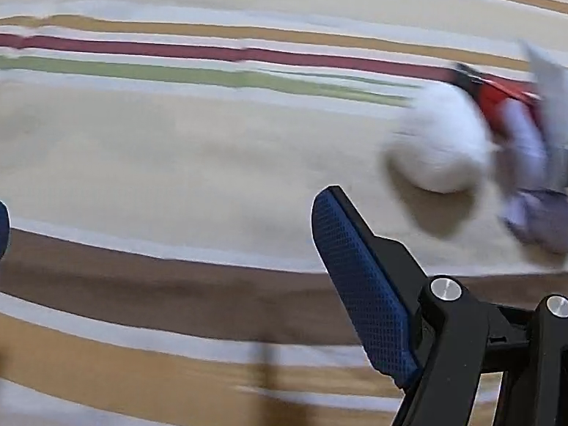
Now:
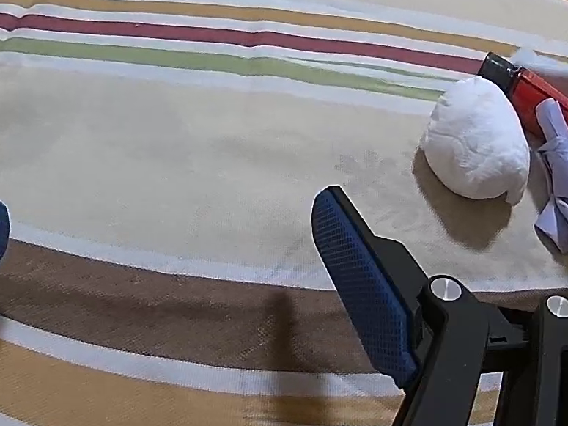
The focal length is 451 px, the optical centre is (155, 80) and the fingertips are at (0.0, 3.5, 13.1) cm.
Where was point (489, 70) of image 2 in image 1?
[454, 76]
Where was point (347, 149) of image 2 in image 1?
[319, 150]
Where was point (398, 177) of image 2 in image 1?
[365, 173]
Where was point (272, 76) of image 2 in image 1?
[254, 88]
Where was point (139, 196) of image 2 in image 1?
[134, 192]
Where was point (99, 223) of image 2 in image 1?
[97, 216]
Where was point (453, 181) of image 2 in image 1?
[417, 176]
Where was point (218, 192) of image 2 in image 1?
[203, 188]
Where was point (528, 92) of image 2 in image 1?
[492, 94]
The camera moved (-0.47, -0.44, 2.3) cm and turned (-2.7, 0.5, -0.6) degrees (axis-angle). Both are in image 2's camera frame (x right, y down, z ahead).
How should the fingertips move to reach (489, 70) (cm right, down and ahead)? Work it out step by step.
Same point in image 1: (454, 76)
Lens distortion: too large to triangulate
Depth by eye ≈ 16.4 cm
Right of the camera ≈ 15.3 cm
Down from the camera ≈ -0.5 cm
From the fingertips = (right, down, depth) - fingertips = (15.3, -0.5, 16.4) - (0.0, 3.5, 13.1) = (15.3, -4.0, 3.3) cm
Would the fingertips close on that exact spot? no
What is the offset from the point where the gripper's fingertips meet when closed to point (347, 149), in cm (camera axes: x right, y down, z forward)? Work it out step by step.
Same point in image 1: (319, 150)
Lens distortion: too large to triangulate
Depth by eye ≈ 16.1 cm
Right of the camera ≈ 7.4 cm
Down from the camera ≈ 2.7 cm
From the fingertips = (right, down, depth) - fingertips = (7.4, 2.7, 16.1) - (0.0, 3.5, 13.1) = (7.4, -0.8, 3.0) cm
Would the fingertips close on that exact spot? no
